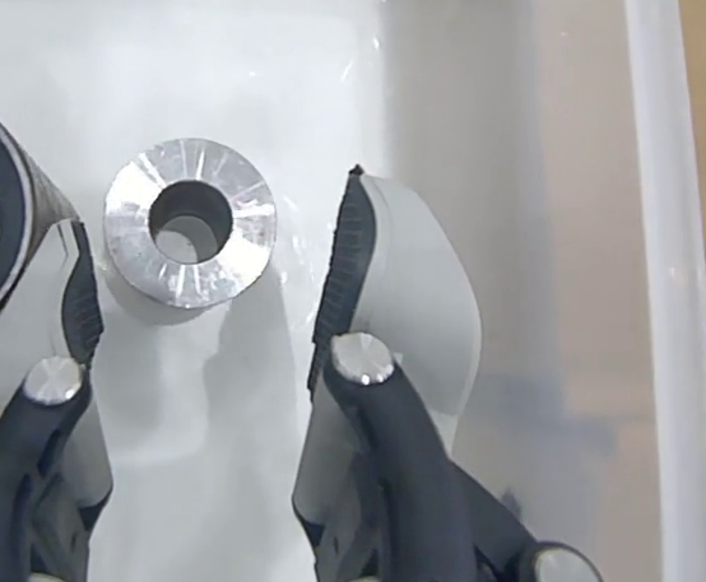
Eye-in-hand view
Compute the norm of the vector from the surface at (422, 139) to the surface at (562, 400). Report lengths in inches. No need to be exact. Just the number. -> 4
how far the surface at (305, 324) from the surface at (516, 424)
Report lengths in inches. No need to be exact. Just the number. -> 3
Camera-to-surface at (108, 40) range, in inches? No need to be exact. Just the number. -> 7
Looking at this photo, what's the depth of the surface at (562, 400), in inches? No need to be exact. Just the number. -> 5
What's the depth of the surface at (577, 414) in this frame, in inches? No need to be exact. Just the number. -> 5
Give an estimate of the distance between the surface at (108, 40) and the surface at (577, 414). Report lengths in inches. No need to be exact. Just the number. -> 6
